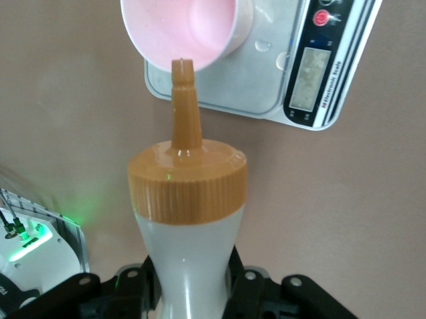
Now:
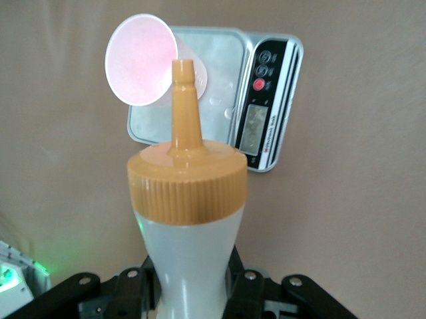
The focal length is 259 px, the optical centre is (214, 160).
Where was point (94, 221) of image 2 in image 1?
[117, 178]
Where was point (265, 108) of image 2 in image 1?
[328, 52]
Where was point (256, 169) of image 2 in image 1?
[310, 127]
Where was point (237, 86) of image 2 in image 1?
[293, 23]
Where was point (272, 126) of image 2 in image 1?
[335, 75]
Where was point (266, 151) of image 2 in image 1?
[324, 106]
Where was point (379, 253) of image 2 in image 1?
out of view
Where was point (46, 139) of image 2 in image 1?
[40, 91]
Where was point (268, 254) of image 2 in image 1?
[313, 208]
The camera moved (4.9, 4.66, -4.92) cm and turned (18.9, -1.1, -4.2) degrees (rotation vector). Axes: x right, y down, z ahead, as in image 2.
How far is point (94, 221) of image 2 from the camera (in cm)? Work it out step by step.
In image 1: (117, 178)
Lens distortion: small
Without the rotation = (117, 178) rotated by (-18.9, 1.1, 4.2) degrees = (111, 261)
Parallax in y = 261 − 221 = 40 px
Pixels from centre = 261 − 160 = 101 px
Depth = (focal length × move down − pixels from centre × move ahead) ÷ parallax = (259 × 4.66 − 101 × (-4.92)) ÷ 40 = (1206.94 − (-496.92)) ÷ 40 = 1703.86 ÷ 40 = 42.6 cm
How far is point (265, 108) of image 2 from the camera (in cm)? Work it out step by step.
In image 1: (328, 52)
Lens distortion: small
Without the rotation = (328, 52) rotated by (-18.9, 1.1, 4.2) degrees = (330, 151)
Parallax in x = 330 − 265 = 65 px
Pixels from centre = 330 − 214 = 116 px
Depth = (focal length × move right − pixels from centre × move ahead) ÷ parallax = (259 × 4.9 − 116 × (-4.92)) ÷ 65 = (1269.1 − (-570.72)) ÷ 65 = 1839.82 ÷ 65 = 28.3 cm
